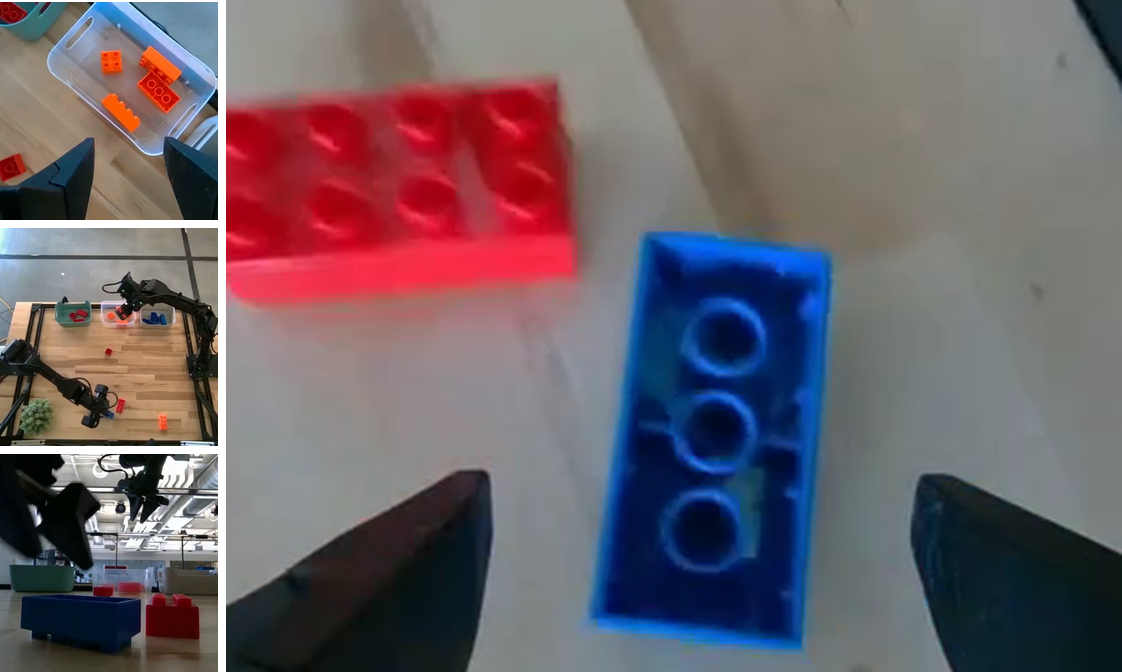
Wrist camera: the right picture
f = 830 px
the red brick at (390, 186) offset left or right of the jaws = 5 centimetres left
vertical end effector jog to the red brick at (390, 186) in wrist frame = 4 centimetres up
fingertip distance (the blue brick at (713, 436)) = 3 centimetres
